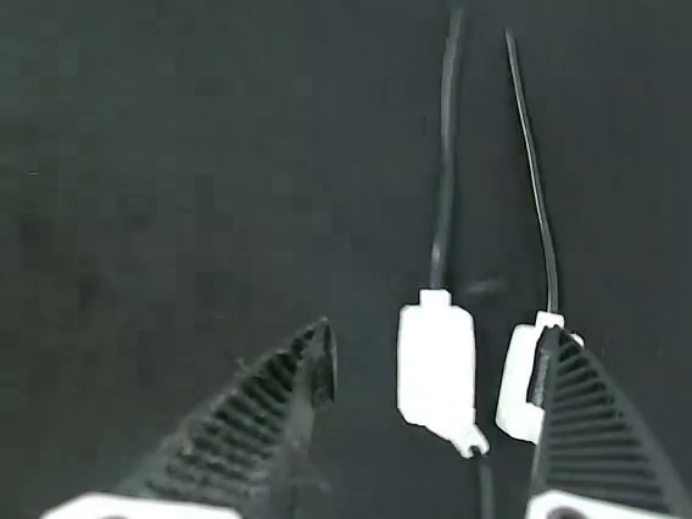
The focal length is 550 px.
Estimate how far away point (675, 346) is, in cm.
27.0
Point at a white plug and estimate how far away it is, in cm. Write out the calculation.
Position in the image: (436, 350)
Edge pixels: (426, 291), (444, 437)
Size in pixels = sqrt((444 - 426)^2 + (437 - 291)^2) = 147 px
Physical size: about 6.6 cm
Distance from the camera = focal length * physical size / size in pixels = 550 * 6.6 / 147 = 24.7 cm
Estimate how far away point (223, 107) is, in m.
0.24
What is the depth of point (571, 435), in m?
0.10
